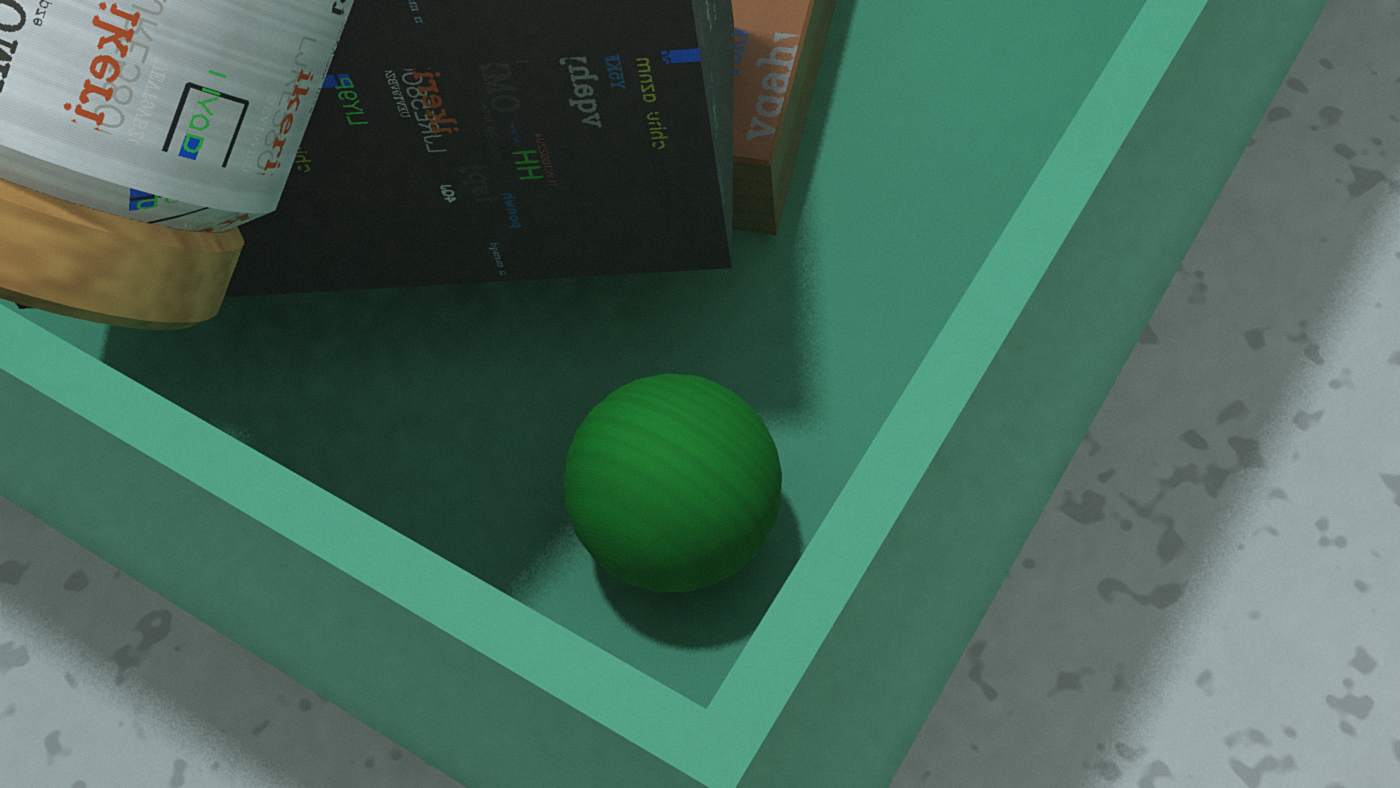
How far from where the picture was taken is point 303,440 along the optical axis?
1.071 feet

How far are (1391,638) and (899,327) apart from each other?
10.9cm

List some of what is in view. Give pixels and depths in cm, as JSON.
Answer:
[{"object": "ball", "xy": [672, 483], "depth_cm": 27.3}]

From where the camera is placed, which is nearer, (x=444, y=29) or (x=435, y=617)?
(x=435, y=617)

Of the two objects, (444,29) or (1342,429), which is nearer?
(444,29)

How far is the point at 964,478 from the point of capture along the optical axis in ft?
0.685

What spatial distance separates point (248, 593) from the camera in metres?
0.242

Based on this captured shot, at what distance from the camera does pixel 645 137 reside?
269 millimetres

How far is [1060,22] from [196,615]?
0.225 m

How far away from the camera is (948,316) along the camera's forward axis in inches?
12.89

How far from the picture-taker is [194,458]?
0.627 ft

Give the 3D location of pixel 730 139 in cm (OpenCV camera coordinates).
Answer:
(0.6, -4.9, 30.9)

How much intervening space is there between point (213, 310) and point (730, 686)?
0.108m

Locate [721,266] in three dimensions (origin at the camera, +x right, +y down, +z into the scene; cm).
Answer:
(0.4, -2.4, 29.7)

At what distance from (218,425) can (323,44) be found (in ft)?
0.417

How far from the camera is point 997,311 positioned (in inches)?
7.54

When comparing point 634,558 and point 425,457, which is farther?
point 425,457

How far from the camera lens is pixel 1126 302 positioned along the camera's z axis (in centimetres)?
27.9
